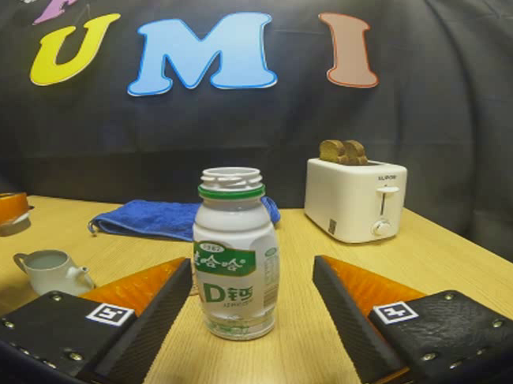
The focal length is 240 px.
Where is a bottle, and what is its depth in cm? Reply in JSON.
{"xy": [234, 229], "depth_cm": 14.4}
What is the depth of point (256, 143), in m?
0.531
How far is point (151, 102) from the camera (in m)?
0.522
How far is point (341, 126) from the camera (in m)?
0.501
